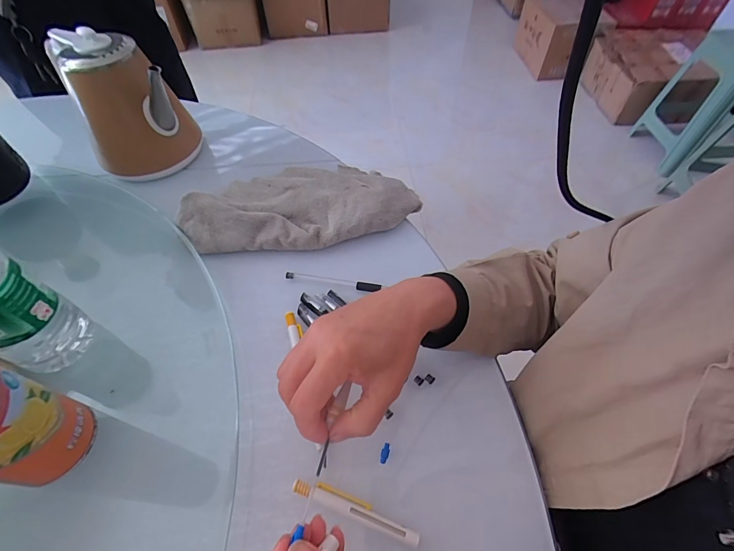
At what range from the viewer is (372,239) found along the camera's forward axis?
18.05 inches

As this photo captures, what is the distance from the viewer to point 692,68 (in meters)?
1.633

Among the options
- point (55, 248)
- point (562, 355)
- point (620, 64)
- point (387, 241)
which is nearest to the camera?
point (562, 355)

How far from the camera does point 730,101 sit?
4.565 ft

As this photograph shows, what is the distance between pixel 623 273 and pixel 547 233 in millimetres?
1633

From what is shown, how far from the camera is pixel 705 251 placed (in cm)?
21.1

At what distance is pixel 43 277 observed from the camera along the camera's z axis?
59.2 cm

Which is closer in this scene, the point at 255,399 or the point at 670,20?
the point at 255,399

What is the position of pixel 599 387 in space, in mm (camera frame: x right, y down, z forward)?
(166, 80, 262)

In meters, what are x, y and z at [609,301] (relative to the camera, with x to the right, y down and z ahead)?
(0.168, 0.018, 0.253)

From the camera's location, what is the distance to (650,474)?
0.229 m

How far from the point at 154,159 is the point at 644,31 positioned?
8.403 feet

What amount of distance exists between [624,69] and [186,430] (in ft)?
7.963

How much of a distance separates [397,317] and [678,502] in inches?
7.61

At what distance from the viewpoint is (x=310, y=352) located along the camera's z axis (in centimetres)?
24.9

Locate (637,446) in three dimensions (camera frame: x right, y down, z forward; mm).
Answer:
(176, 111, 239)

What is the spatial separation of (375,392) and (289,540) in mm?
97

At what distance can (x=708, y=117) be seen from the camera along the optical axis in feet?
4.730

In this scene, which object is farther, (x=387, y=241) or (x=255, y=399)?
(x=387, y=241)

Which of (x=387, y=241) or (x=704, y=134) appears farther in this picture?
(x=704, y=134)

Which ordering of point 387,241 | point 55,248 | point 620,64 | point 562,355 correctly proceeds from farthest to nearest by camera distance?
point 620,64
point 55,248
point 387,241
point 562,355

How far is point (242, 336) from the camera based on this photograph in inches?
15.40

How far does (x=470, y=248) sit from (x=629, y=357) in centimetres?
154.0
